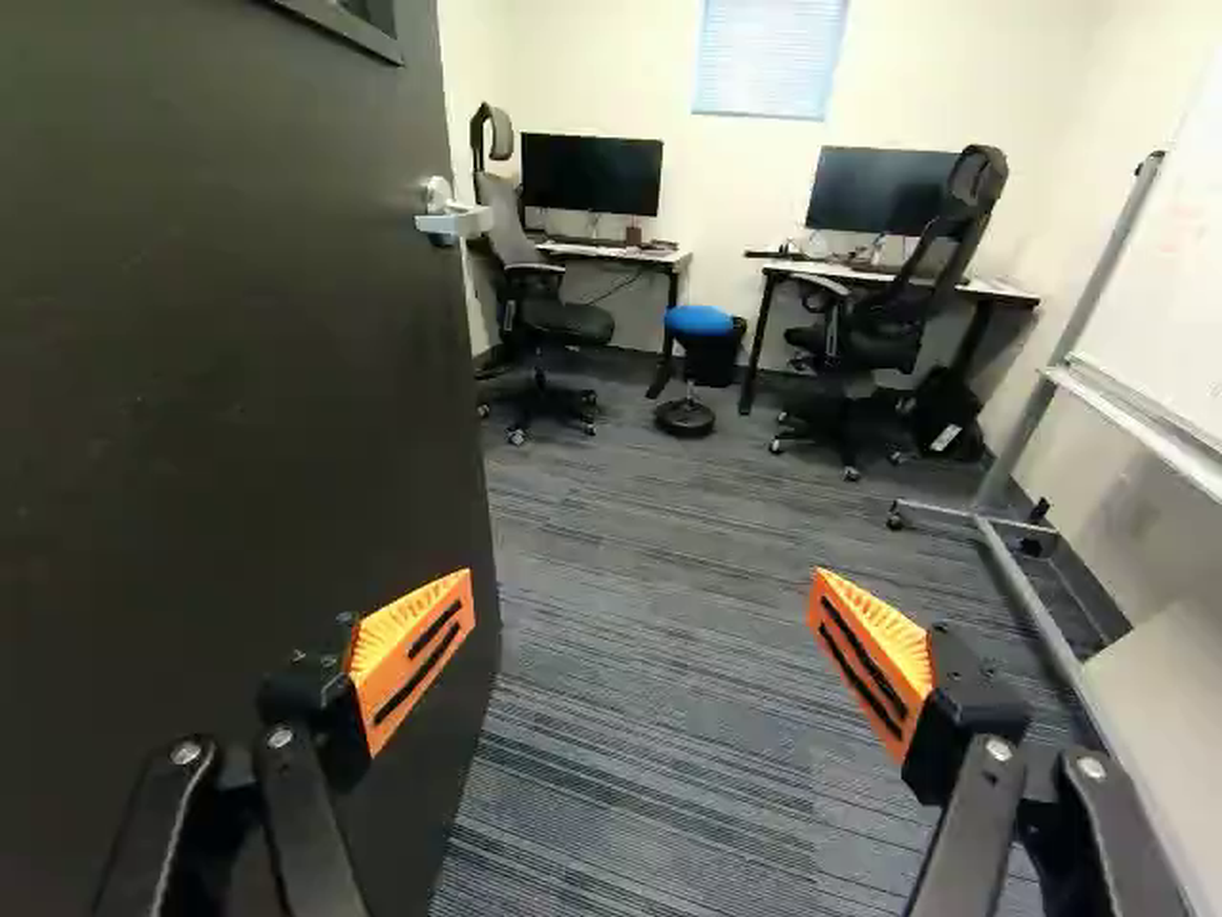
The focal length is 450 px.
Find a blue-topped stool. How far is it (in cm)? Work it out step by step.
Pixel: (707, 333)
Edges: (678, 434), (710, 306)
Size in the image = sqrt((710 - 678)^2 + (434 - 306)^2) = 132 px
Real size: about 61.4 cm
Distance from the camera = focal length * real size / size in the image = 450 * 61.4 / 132 = 209.3 cm
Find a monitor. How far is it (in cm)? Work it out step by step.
Pixel: (569, 172)
Edges: (524, 170), (659, 178)
Size in the image = sqrt((659 - 524)^2 + (178 - 170)^2) = 135 px
Real size: about 79.0 cm
Distance from the camera = focal length * real size / size in the image = 450 * 79.0 / 135 = 263.3 cm
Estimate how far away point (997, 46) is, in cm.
205.6
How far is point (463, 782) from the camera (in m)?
0.904
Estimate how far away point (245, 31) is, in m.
0.286
